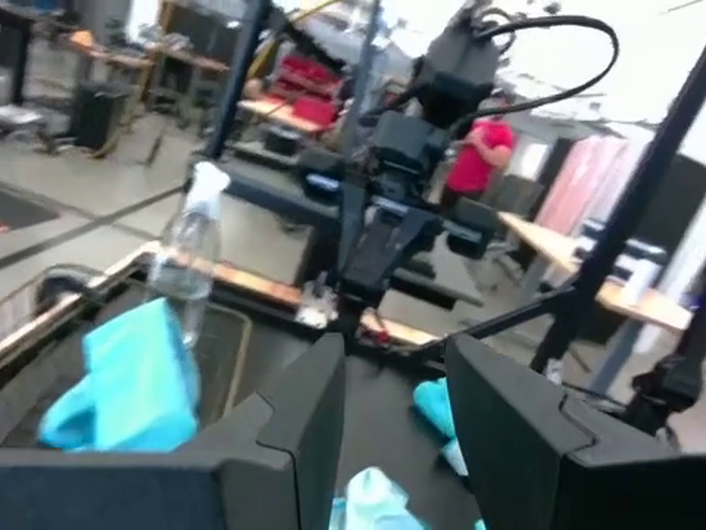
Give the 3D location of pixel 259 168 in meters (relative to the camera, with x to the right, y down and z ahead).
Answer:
(-0.246, -0.253, 1.254)

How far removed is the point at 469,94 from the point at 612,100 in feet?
15.454

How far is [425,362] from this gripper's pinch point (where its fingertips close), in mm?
775

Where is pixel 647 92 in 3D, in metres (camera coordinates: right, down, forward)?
(2.597, -1.523, 4.169)

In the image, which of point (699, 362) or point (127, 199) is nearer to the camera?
point (699, 362)

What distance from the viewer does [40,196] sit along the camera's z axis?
119.38 inches

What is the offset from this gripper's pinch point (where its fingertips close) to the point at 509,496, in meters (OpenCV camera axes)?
(0.014, 0.016, -0.036)

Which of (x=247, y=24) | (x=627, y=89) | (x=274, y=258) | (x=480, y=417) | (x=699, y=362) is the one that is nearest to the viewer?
(x=480, y=417)

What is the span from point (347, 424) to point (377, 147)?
393mm

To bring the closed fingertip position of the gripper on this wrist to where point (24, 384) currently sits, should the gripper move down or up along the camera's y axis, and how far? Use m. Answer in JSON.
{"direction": "down", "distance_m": 0.106}

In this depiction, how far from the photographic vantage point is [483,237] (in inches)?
16.50

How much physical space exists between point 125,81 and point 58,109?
0.703 metres

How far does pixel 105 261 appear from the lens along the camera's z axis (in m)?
2.596

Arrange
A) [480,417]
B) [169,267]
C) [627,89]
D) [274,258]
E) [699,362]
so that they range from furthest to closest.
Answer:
[627,89]
[274,258]
[699,362]
[169,267]
[480,417]

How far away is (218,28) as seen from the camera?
5255 mm

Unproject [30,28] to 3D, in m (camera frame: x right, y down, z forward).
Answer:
(-2.523, -1.843, 3.705)

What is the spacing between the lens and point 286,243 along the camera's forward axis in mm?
3788

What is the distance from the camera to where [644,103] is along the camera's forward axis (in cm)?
422.2

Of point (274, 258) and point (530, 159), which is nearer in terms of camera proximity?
point (274, 258)

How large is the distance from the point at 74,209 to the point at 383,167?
3203 mm

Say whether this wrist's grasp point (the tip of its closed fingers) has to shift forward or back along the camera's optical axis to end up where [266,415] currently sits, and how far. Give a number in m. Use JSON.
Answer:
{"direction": "back", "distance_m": 0.043}

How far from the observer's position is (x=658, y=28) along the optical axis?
3.944m

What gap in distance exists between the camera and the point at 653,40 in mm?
3985

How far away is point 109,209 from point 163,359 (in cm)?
318.0

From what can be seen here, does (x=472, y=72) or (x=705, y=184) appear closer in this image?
(x=472, y=72)

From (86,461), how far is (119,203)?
375.2 centimetres

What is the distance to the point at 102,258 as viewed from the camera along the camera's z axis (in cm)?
261.4
